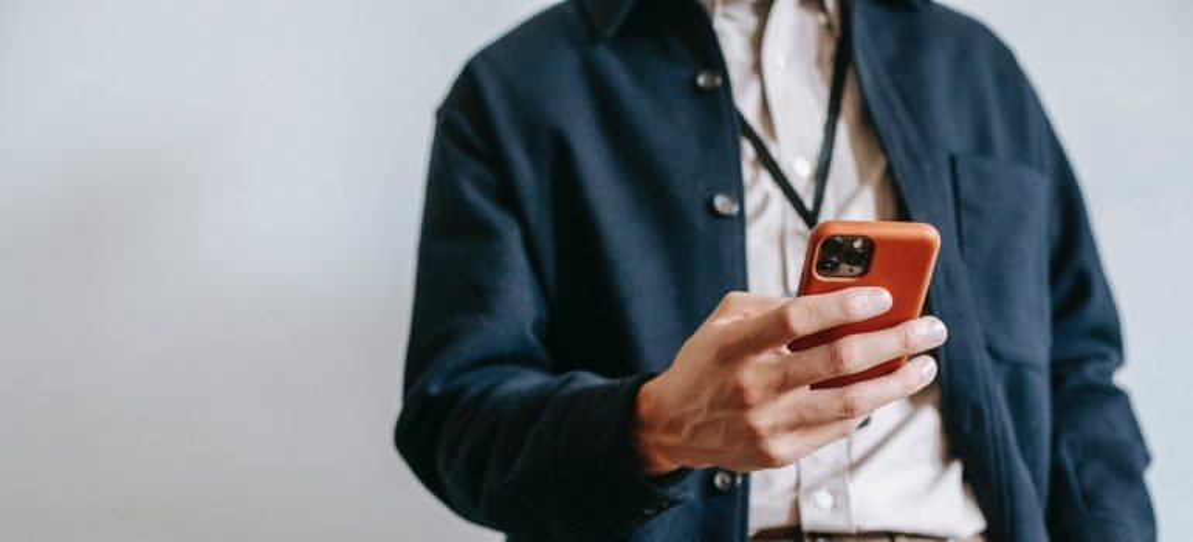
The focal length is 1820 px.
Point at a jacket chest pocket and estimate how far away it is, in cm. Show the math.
Position in the image: (1006, 254)
Opposite edges: (989, 158), (1024, 364)
Span in pixels = √((1024 − 989)² + (364 − 158)²) = 209 px
Physical span ≈ 16.9 cm
Distance from the camera = focal length × physical span / span in pixels = 1820 × 16.9 / 209 = 147.2 cm
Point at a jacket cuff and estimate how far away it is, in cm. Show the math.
Position in the image: (612, 462)
Opposite edges: (592, 387), (631, 530)
Span in pixels = √((631 − 592)² + (530 − 387)²) = 148 px
Physical span ≈ 9.7 cm
Distance from the camera = focal length × physical span / span in pixels = 1820 × 9.7 / 148 = 119.3 cm
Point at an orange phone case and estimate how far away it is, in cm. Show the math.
Position in the image: (883, 271)
Opposite edges: (814, 387), (908, 222)
Span in pixels = √((908 − 814)² + (387 − 222)²) = 190 px
Physical span ≈ 11.0 cm
Distance from the camera = focal length × physical span / span in pixels = 1820 × 11.0 / 190 = 105.4 cm
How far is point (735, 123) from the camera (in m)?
1.43
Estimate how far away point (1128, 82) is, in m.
1.86
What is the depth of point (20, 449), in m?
1.72
